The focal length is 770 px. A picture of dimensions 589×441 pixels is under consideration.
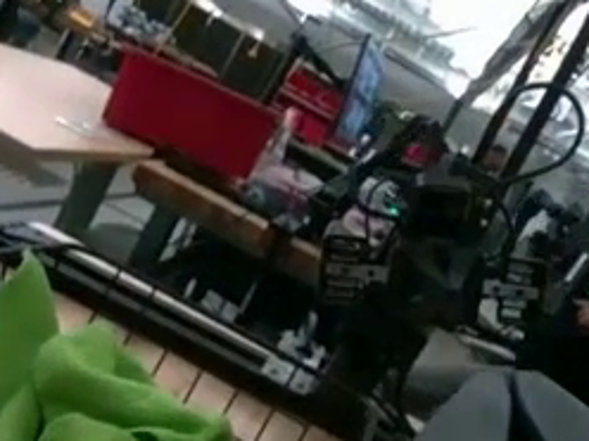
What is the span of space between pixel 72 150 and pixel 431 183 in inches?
44.49

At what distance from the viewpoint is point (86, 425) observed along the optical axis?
366 millimetres

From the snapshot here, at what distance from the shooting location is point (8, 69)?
217.1 cm

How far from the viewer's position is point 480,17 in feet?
16.224

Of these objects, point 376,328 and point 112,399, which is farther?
point 376,328

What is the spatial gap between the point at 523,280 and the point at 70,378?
379 mm

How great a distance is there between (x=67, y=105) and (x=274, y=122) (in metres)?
0.521

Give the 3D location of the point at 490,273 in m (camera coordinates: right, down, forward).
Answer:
(0.160, 0.043, 0.613)

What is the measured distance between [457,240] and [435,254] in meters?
0.030

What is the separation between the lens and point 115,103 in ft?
7.170

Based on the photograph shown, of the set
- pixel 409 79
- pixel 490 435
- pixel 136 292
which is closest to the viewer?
pixel 490 435

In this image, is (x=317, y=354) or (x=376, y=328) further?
(x=317, y=354)

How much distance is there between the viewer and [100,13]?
514.8 cm

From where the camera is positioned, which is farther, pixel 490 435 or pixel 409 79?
pixel 409 79

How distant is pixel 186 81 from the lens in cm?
218.8

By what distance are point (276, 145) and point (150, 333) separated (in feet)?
5.637

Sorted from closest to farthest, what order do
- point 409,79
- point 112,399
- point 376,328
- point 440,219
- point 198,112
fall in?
point 112,399
point 440,219
point 376,328
point 198,112
point 409,79

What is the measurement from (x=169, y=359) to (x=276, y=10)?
4551 mm

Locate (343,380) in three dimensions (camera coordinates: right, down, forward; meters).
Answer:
(0.050, 0.162, 0.776)

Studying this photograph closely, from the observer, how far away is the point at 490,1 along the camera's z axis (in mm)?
4918

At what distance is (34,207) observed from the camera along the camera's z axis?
12.047 feet

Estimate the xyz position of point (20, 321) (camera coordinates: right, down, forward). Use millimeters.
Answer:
(-136, 52, 422)

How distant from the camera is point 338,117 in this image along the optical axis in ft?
13.180
